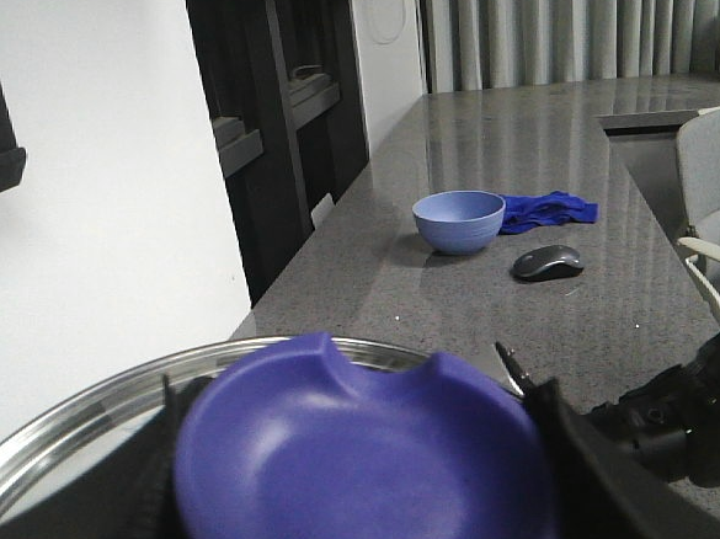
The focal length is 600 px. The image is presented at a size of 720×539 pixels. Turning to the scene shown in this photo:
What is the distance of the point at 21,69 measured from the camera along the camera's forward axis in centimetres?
46.2

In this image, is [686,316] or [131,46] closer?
[131,46]

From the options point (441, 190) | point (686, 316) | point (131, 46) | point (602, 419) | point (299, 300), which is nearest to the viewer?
point (602, 419)

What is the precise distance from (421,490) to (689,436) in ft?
1.185

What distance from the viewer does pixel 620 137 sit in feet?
5.708

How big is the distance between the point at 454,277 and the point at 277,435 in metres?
0.800

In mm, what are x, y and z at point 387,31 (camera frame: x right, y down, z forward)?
(106, -936, 2348)

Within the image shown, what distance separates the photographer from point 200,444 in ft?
0.277

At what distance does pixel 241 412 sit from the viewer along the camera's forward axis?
91 millimetres

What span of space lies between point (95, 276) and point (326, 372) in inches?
19.76

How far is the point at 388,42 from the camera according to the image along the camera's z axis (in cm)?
236.7

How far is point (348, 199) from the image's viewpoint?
4.177 feet

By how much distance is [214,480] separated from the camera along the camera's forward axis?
8.3cm

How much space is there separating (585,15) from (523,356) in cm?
196.5

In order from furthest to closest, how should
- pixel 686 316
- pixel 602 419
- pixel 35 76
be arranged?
1. pixel 686 316
2. pixel 35 76
3. pixel 602 419

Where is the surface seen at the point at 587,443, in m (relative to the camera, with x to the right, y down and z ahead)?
(0.031, 0.024, 0.083)

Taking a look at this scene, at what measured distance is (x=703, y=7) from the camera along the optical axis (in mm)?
2101

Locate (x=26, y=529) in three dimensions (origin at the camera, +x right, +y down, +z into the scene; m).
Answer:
(-0.036, 0.028, 0.067)

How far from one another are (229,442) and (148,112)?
0.600m

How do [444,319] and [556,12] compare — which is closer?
[444,319]

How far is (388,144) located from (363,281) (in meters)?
0.901

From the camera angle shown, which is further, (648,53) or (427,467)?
(648,53)

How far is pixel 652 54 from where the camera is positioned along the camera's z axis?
220.5cm
